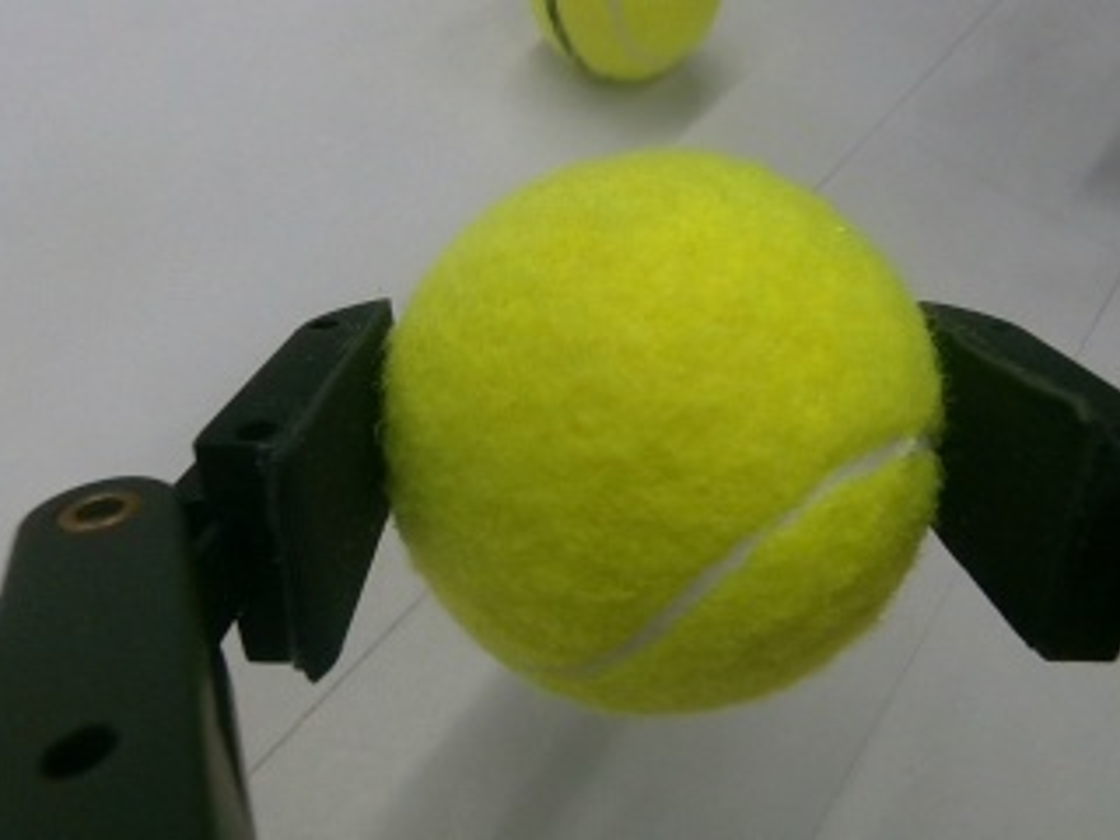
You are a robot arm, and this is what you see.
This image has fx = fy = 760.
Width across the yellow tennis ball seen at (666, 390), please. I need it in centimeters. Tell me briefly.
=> Around 6.6 cm, I'd say.
